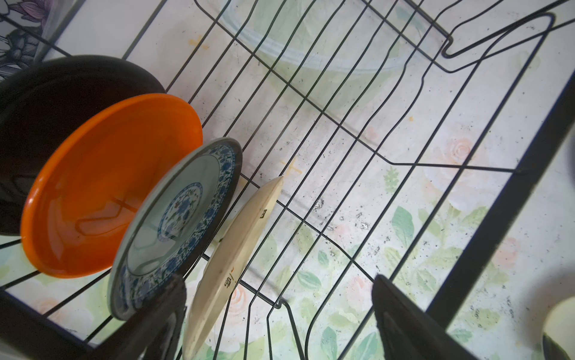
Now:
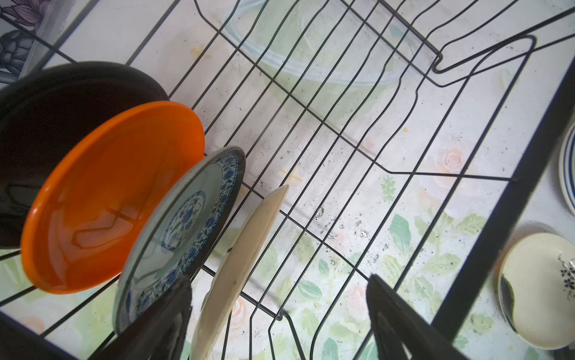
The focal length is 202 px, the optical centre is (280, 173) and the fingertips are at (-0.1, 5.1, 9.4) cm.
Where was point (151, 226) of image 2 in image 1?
[140, 216]
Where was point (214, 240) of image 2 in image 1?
[214, 229]
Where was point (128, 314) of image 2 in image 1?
[125, 298]
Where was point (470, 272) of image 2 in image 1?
[466, 264]
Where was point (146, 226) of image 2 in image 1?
[136, 216]
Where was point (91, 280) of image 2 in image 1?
[95, 265]
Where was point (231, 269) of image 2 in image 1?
[220, 259]
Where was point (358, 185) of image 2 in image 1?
[358, 177]
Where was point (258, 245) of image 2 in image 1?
[245, 236]
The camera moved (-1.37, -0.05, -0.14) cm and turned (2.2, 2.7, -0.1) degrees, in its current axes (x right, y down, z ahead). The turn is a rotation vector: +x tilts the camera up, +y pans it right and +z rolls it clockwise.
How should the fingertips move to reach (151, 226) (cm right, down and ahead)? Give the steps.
In image 1: (140, 216)
Lens distortion: small
Without the rotation = (140, 216) rotated by (-2.2, -2.7, 0.1) degrees = (124, 226)
Disparity in x = 124 - 151 = -27 px
Pixels from centre = 124 - 280 = -156 px
Depth = (focal length * move right - pixels from centre * move ahead) / disparity = (202 * (-1.37) - (-156) * (-0.14)) / (-27) = (-276.74 - 21.84) / (-27) = -298.58 / (-27) = 11.1 cm
Right of the camera: about -7.0 cm
Down from the camera: about 2.7 cm
Offset = (right, down, depth) - fingertips = (-7.0, 2.7, 11.1) - (-0.1, 5.1, 9.4) = (-6.9, -2.4, 1.7) cm
Would the fingertips close on that exact spot? no
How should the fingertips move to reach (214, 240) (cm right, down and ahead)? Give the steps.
In image 1: (214, 229)
Lens distortion: small
Without the rotation = (214, 229) rotated by (-2.2, -2.7, 0.1) degrees = (202, 238)
Disparity in x = 202 - 214 = -12 px
Pixels from centre = 202 - 280 = -78 px
Depth = (focal length * move right - pixels from centre * move ahead) / disparity = (202 * (-1.37) - (-78) * (-0.14)) / (-12) = (-276.74 - 10.92) / (-12) = -287.66 / (-12) = 24.0 cm
Right of the camera: about -7.8 cm
Down from the camera: about 7.4 cm
Offset = (right, down, depth) - fingertips = (-7.8, 7.4, 24.0) - (-0.1, 5.1, 9.4) = (-7.7, 2.3, 14.6) cm
Would the fingertips close on that exact spot? no
